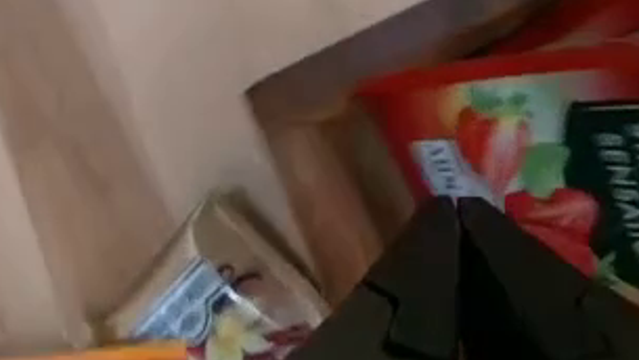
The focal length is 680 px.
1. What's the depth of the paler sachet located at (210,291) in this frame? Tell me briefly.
Around 8 inches.
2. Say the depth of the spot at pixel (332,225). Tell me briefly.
Somewhere near 6 inches.
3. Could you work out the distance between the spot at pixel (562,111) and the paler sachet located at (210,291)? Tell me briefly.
Best guess: 5 inches.
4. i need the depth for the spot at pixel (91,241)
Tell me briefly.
8 inches or so.
